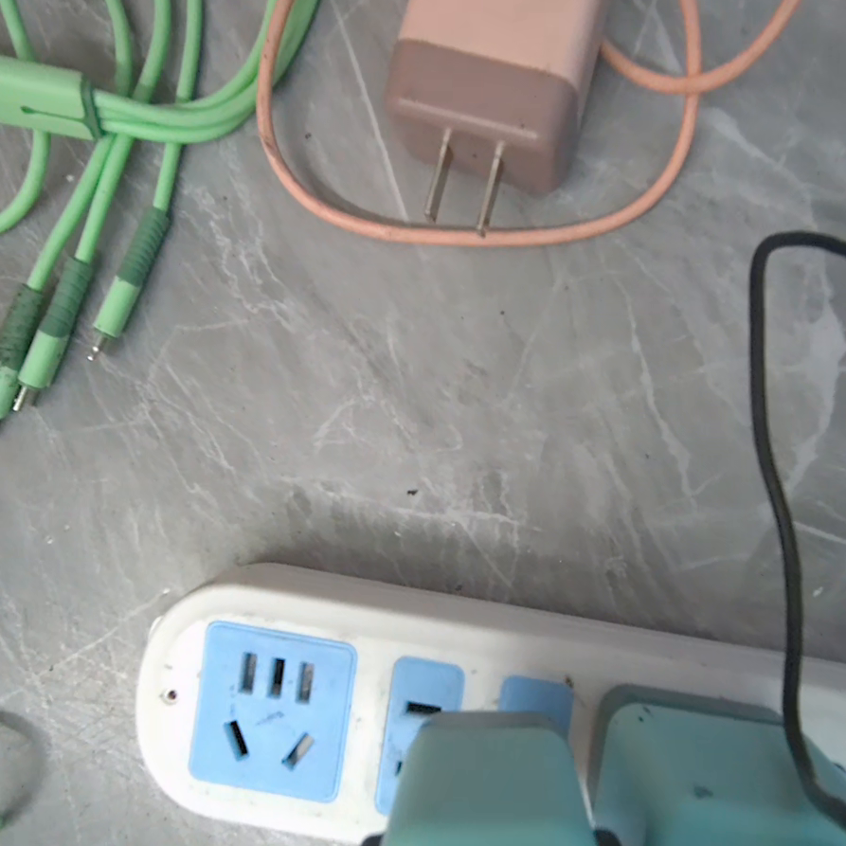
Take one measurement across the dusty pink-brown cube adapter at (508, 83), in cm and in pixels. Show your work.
Real size ≈ 4.2 cm
Edge pixels: (391, 60), (584, 99)
Size in the image = √((584 − 391)² + (99 − 60)²) = 197 px
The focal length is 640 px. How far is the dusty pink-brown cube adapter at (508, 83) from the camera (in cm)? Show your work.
Distance from the camera = focal length × real size ÷ size in the image = 640 × 4.2 ÷ 197 = 13.6 cm
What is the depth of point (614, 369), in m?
0.165
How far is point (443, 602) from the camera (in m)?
0.153
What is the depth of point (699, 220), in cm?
16.3
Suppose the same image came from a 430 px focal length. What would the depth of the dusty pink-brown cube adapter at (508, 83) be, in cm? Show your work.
Distance from the camera = focal length × real size ÷ size in the image = 430 × 4.2 ÷ 197 = 9.2 cm
